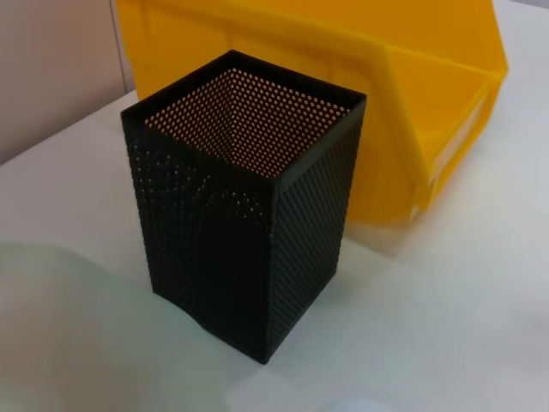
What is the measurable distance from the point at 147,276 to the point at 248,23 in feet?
0.467

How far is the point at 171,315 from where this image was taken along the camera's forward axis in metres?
0.264

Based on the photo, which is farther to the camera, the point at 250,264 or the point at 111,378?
the point at 111,378

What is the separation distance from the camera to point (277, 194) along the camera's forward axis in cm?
17.7

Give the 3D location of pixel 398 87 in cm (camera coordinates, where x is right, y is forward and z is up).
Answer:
(5.9, 23.7, 5.5)

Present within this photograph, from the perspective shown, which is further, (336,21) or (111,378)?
(336,21)

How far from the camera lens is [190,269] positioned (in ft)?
0.762

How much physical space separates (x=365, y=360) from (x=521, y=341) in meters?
0.079

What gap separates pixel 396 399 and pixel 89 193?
8.69 inches

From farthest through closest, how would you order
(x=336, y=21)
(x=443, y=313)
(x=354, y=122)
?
1. (x=336, y=21)
2. (x=443, y=313)
3. (x=354, y=122)

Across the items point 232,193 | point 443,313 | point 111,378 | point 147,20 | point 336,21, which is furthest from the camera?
point 336,21

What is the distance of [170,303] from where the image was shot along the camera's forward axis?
270mm

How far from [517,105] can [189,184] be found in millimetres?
337

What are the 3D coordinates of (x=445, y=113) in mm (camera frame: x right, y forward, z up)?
(122, 362, 65)

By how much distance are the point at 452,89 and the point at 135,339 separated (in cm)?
25.5

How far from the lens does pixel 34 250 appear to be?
0.975ft

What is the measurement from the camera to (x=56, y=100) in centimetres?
39.0

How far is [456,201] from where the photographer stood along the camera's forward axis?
1.107 feet

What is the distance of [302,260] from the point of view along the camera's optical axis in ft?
0.750

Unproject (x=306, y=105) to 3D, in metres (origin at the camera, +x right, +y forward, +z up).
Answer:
(0.017, 0.234, 0.046)

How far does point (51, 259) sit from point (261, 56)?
160mm

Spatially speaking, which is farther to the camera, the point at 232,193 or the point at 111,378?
the point at 111,378

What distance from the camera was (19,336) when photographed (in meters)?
0.254
